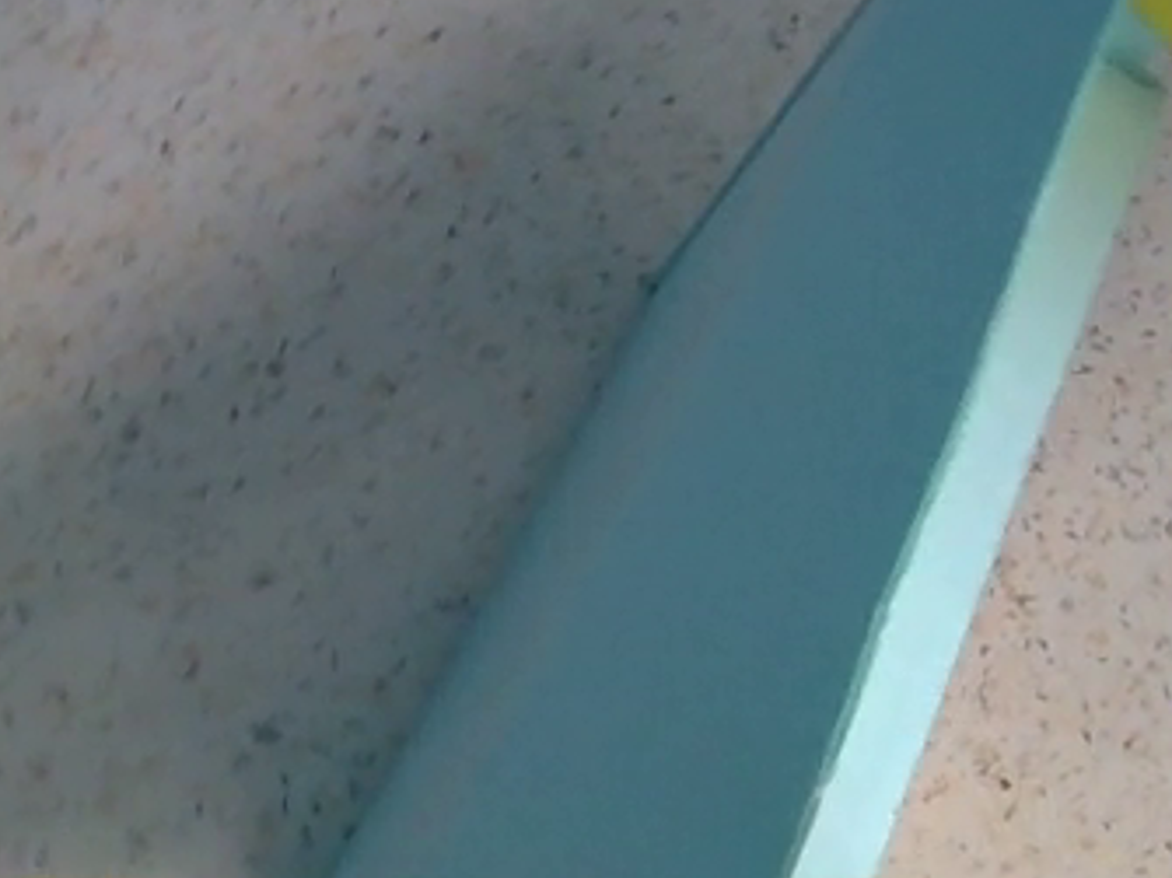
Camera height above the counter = 22.8 cm
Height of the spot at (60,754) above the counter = 0.0 cm
